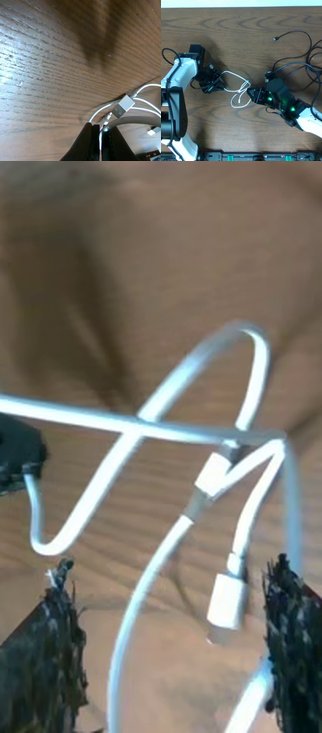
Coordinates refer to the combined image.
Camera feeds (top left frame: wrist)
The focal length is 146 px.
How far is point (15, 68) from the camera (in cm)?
8.6
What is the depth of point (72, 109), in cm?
14.2
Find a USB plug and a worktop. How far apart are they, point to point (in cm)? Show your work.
USB plug: pixel (125, 106), depth ~ 15.6 cm
Worktop: pixel (25, 53), depth ~ 8.2 cm
Gap across the image ~ 8.1 cm
Depth gap = 15.6 - 8.2 = 7.4 cm
Straight-line distance = sqrt(gap across the image**2 + depth gap**2) = sqrt(8.1**2 + 7.4**2) = 11.0 cm
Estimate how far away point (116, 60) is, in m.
0.115
